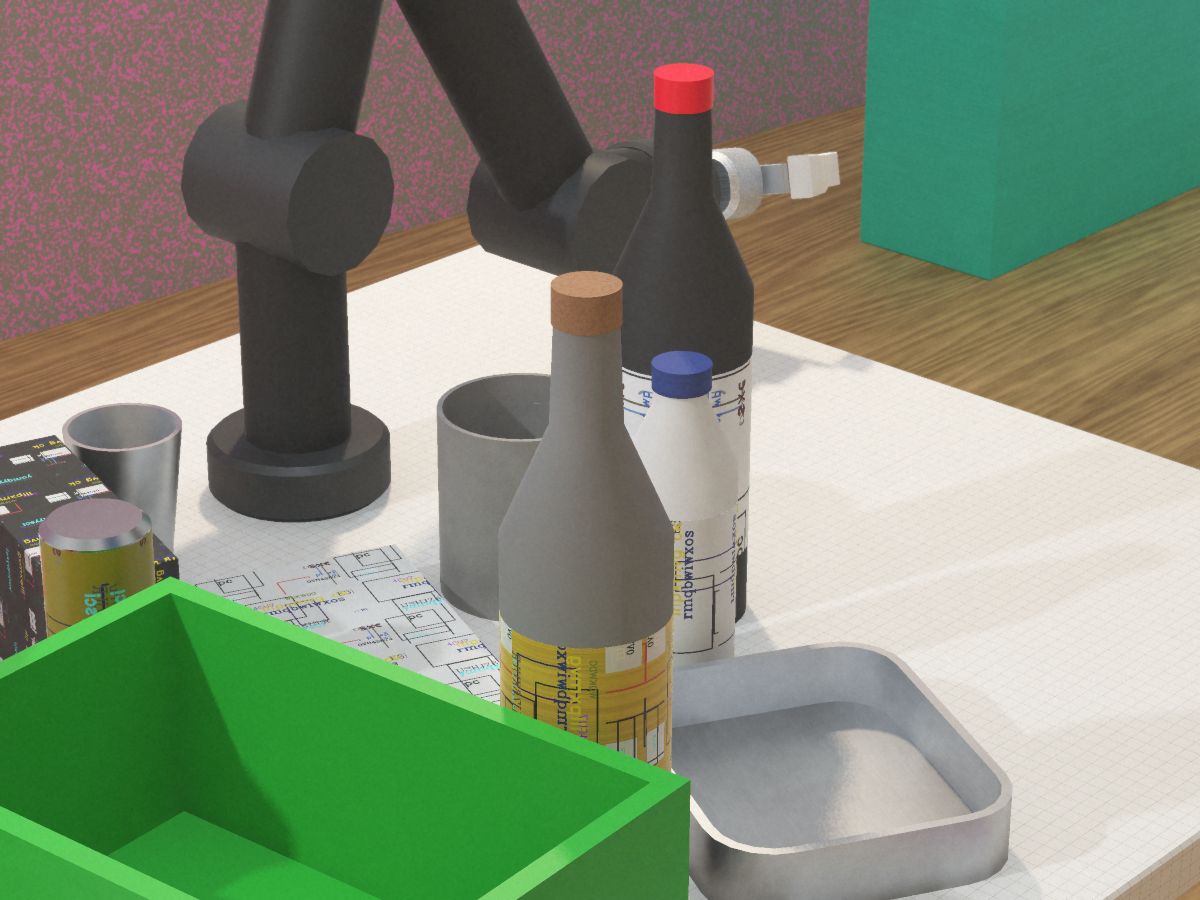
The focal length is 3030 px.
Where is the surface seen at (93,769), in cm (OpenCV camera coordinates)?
(-23.2, 14.6, 138.8)

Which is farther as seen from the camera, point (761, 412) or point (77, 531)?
point (761, 412)

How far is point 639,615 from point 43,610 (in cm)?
36.4

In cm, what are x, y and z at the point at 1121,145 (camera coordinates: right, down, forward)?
(80.2, -46.8, 466.4)

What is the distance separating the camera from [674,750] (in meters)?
1.50

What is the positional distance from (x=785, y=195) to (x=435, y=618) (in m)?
3.31

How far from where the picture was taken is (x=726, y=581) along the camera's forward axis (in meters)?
1.52

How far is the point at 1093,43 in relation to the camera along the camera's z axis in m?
4.52

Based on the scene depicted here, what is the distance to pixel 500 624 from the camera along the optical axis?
1316 mm

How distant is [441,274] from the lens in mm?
2099

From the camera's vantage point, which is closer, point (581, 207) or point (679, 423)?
point (679, 423)

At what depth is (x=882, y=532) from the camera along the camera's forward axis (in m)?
1.73

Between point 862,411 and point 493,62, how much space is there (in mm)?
334

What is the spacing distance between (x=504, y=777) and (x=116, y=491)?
0.43 meters

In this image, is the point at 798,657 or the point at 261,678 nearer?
the point at 261,678

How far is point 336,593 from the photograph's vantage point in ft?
5.30

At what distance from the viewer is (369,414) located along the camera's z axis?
179.4 cm

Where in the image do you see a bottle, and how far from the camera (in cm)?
(589, 550), 127.2 cm
